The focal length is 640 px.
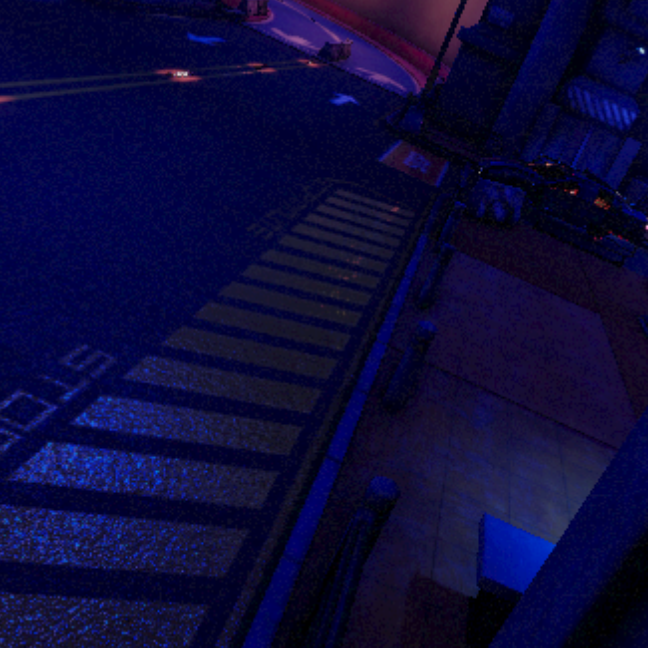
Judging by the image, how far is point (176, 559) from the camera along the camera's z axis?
200 inches

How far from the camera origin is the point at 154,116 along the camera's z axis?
1368 cm

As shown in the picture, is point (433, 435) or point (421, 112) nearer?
point (433, 435)

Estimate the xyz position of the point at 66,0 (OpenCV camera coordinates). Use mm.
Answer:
(-7992, -10299, 20436)

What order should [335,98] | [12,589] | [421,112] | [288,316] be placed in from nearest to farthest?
1. [12,589]
2. [288,316]
3. [421,112]
4. [335,98]

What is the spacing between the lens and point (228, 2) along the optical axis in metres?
33.8

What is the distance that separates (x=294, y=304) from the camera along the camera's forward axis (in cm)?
889

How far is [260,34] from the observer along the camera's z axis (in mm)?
30268

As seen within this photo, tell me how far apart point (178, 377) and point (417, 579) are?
10.0 ft

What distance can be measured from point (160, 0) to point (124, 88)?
12.9 metres

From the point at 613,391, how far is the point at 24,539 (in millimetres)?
8040

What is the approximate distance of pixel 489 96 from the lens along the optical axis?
25.3 metres

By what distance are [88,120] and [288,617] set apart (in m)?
10.2

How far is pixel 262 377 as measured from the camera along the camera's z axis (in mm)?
7256

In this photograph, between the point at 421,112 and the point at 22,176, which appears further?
the point at 421,112

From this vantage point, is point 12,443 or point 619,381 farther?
point 619,381

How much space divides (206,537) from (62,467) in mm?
1248

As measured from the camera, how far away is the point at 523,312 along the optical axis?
1107 centimetres

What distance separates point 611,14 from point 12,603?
81.3ft

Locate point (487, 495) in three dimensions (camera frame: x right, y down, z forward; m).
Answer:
(1.69, 1.70, 6.49)

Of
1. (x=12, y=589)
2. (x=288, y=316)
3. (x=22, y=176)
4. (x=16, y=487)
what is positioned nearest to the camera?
(x=12, y=589)

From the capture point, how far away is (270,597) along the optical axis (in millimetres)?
4807

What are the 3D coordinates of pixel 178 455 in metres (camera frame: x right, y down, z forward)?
(-1.21, 1.10, 5.92)
